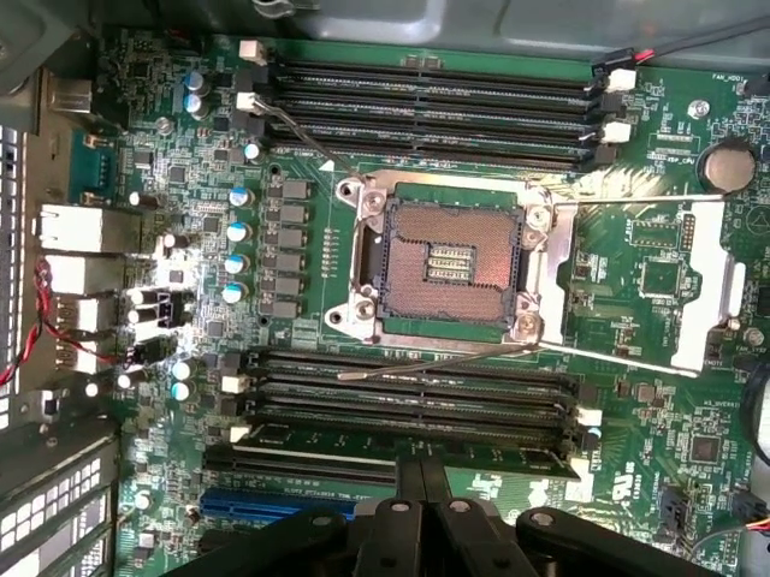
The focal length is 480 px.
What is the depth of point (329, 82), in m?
0.203
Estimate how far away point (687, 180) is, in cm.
20.2
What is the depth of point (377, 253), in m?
0.208
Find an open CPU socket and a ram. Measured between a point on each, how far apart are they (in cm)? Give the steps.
Open CPU socket: at (448, 259), depth ~ 20.7 cm
Ram: at (507, 454), depth ~ 19.5 cm
Gap across the image ~ 8.5 cm
Depth gap = 20.7 - 19.5 = 1.2 cm
Straight-line distance = sqrt(gap across the image**2 + depth gap**2) = sqrt(8.5**2 + 1.2**2) = 8.6 cm
